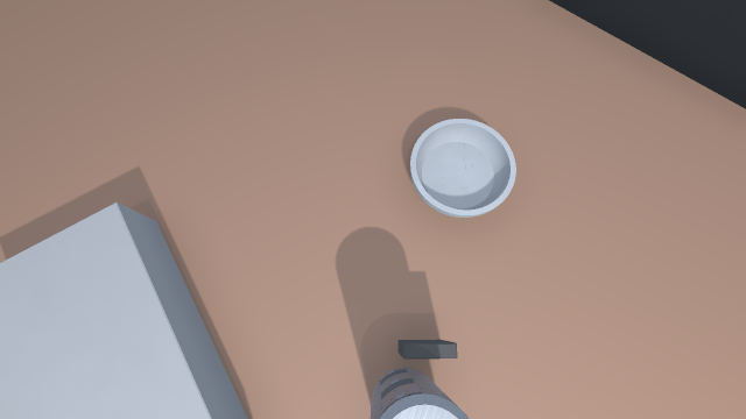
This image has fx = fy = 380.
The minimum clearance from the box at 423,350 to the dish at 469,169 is 10.0 cm.
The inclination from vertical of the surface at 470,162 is 90°.
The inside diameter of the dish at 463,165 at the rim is 8.2 cm.
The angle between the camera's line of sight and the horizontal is 73°.
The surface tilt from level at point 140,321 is 0°.
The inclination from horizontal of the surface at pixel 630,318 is 0°.
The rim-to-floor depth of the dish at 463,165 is 2.1 cm.
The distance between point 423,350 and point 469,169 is 17.4 cm.
